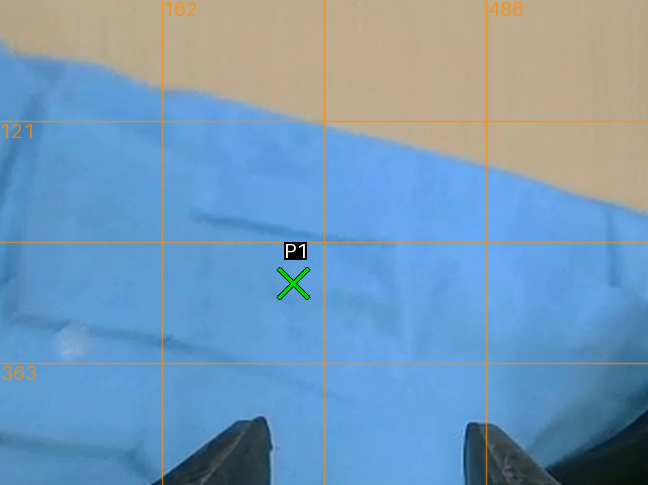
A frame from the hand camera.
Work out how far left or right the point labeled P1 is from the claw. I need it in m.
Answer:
Left 0.035 meters
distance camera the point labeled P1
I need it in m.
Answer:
~0.307 meters
